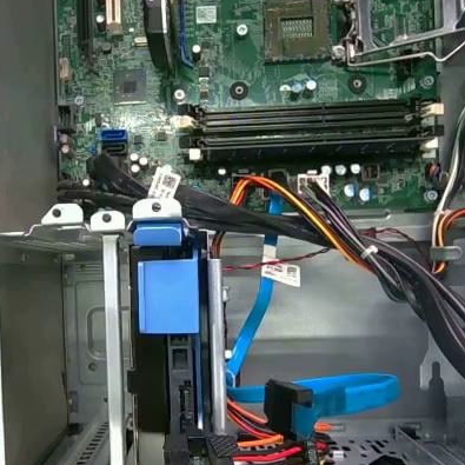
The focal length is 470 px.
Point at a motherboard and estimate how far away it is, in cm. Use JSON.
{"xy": [265, 60], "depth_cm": 30.0}
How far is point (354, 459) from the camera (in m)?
0.274
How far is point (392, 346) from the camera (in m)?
0.314
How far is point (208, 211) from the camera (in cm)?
23.8
